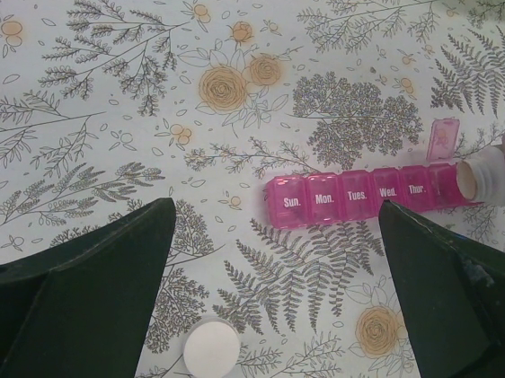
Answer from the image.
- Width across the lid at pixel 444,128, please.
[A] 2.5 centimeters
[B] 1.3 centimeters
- A
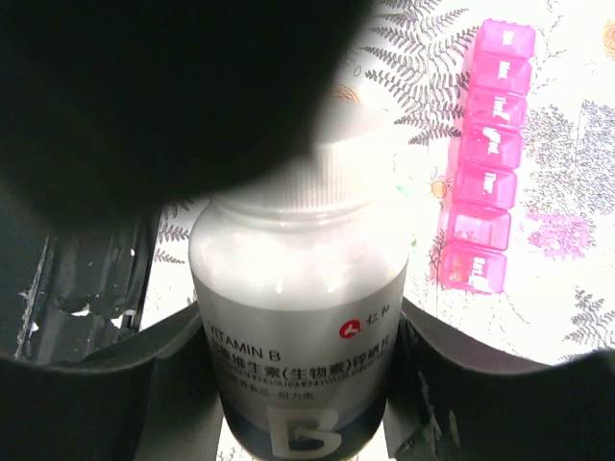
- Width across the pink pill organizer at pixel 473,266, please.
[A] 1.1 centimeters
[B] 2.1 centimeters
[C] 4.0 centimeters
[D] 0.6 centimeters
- C
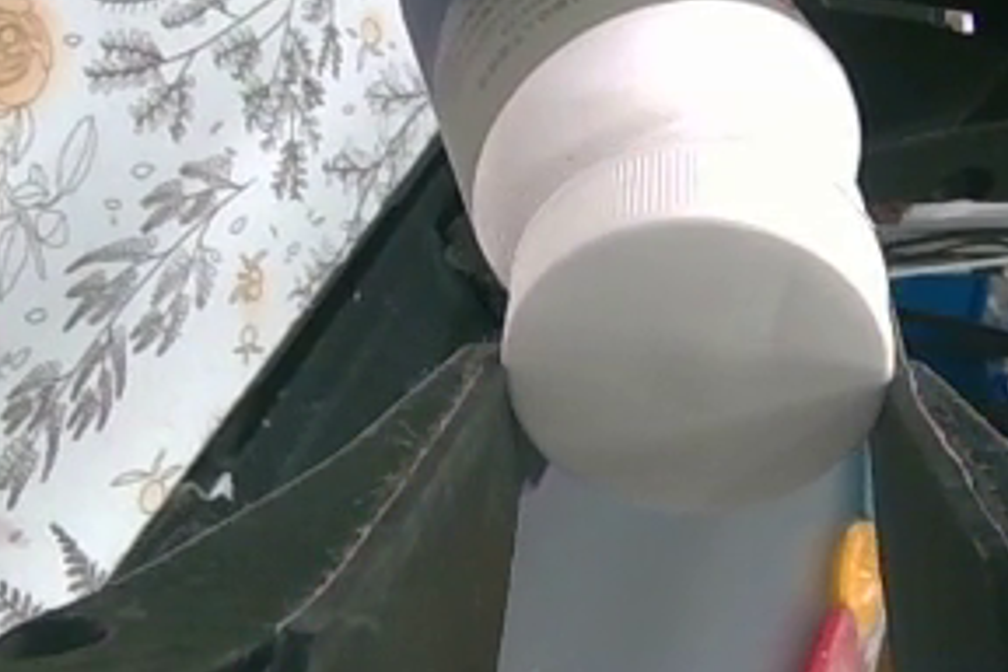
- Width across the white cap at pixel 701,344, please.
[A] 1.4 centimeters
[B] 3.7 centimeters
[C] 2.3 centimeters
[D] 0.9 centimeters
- B
